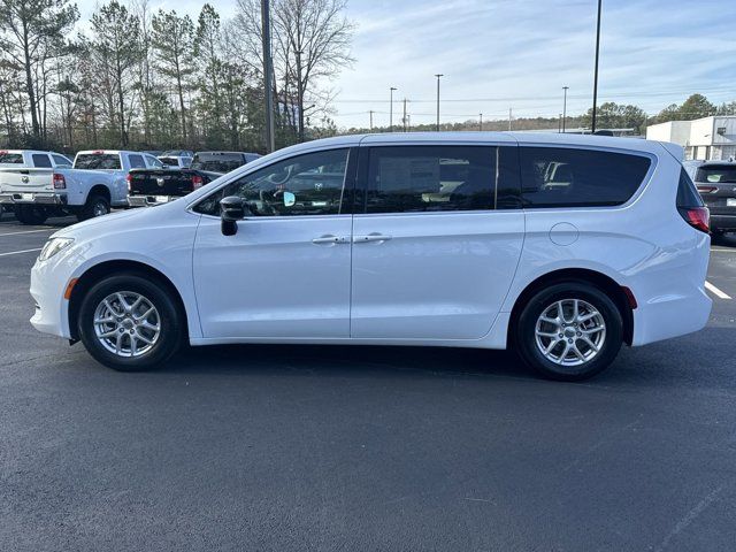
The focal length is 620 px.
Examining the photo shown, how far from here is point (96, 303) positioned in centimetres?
502

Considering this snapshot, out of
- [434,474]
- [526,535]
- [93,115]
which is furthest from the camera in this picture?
[93,115]

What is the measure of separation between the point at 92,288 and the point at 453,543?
3.60 metres

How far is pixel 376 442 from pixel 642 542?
1601mm

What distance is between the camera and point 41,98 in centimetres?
4450

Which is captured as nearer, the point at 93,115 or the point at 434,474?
the point at 434,474

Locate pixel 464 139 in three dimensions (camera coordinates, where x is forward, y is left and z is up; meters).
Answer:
(4.98, -0.77, 1.10)

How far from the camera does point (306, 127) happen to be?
1966 inches

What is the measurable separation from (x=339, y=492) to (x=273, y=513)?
384 mm

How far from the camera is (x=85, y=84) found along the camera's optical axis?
1855 inches

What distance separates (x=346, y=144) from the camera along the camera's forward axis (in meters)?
4.97

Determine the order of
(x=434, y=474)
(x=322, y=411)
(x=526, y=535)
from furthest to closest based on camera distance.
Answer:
(x=322, y=411) > (x=434, y=474) > (x=526, y=535)

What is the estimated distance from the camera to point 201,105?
50.6 metres

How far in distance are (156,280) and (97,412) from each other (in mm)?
1161

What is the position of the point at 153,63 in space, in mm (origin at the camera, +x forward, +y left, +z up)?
(51000, 17727, 17537)

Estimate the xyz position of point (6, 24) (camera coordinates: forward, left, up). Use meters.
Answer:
(38.97, 22.84, 15.87)

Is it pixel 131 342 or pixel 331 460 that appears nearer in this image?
pixel 331 460

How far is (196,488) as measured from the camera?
3328 mm

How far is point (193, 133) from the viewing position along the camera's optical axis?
5228 cm

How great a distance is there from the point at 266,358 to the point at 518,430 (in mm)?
2410

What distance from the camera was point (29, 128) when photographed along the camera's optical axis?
44.3 meters

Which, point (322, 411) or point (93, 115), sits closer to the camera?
point (322, 411)

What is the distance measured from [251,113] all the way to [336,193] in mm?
46776
